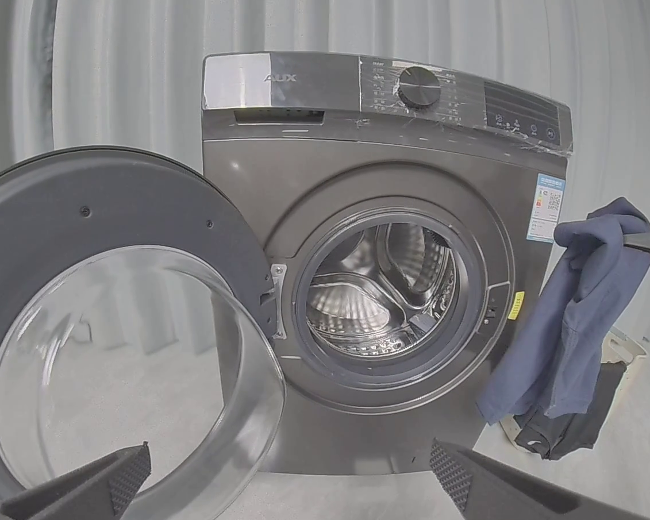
(1) Tell me the depth offset from pixel (295, 352) to pixel (396, 345). Report lengths in cm.
Solution: ~11.8 cm
(2) how far between pixel (466, 297) and pixel (396, 345)
Report lengths in cm.
Solution: ~19.0 cm
(3) Pixel (100, 236) is how far from the camera? Report lengths in cm.
Solution: ~19.1 cm
(4) Looking at this photo, what's the depth of pixel (466, 297)? Report lengths in cm.
Solution: ~49.8 cm
